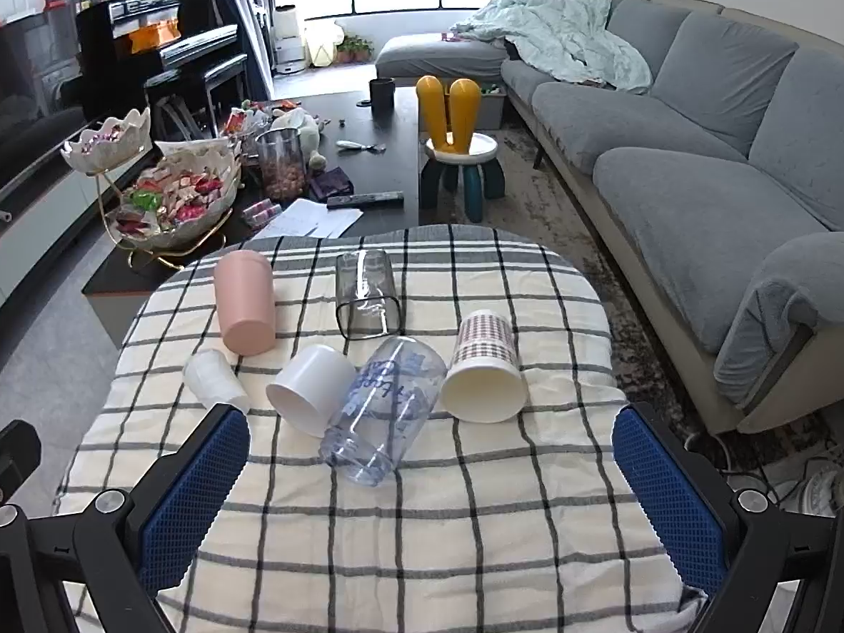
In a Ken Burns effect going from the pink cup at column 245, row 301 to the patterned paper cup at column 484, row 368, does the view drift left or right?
right
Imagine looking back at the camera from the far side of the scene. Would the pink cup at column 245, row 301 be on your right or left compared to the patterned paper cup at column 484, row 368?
right
